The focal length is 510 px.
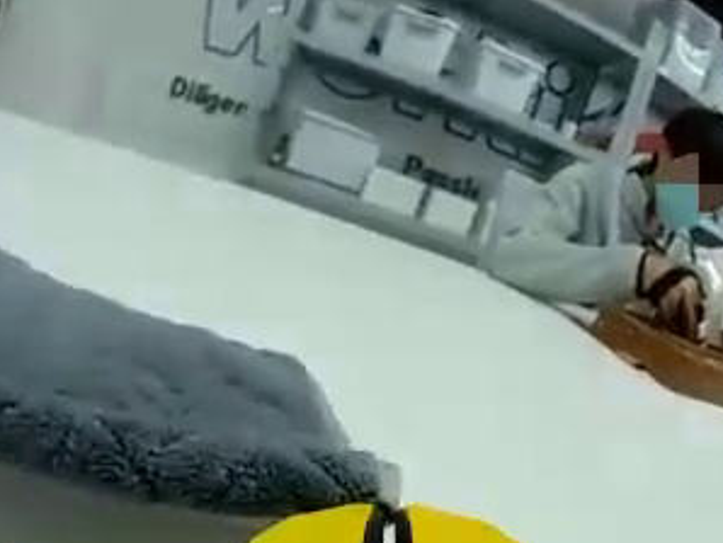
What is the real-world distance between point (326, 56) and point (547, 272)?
162.0 cm

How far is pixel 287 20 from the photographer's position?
2.39m

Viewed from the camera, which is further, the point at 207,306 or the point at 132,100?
the point at 132,100

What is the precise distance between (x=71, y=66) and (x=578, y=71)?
276.9 centimetres

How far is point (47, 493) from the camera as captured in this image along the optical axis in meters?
0.13

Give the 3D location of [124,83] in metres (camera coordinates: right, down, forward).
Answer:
(-1.236, -0.979, 2.351)

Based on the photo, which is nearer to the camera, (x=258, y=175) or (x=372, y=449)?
(x=372, y=449)

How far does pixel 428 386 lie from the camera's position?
13.07 inches

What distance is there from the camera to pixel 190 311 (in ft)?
1.01

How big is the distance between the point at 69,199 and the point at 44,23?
2561mm

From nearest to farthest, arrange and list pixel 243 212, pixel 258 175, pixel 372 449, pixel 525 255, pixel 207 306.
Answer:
1. pixel 372 449
2. pixel 207 306
3. pixel 243 212
4. pixel 525 255
5. pixel 258 175

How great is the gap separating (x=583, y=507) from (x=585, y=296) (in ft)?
2.22

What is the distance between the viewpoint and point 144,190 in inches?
23.50

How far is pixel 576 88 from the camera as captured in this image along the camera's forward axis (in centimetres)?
257.1

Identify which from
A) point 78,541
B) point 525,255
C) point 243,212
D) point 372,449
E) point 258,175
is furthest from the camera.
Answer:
point 258,175

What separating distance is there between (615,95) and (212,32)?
223.9cm

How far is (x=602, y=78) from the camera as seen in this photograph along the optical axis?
8.333 ft

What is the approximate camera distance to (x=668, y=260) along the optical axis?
77.0 cm

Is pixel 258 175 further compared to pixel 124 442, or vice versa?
pixel 258 175

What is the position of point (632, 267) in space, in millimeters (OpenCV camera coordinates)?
(457, -6, 785)

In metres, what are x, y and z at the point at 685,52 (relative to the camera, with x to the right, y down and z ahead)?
(1.592, -1.088, 2.000)

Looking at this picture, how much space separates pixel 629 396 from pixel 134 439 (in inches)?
19.70

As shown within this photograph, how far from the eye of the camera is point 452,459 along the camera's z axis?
24.8 centimetres
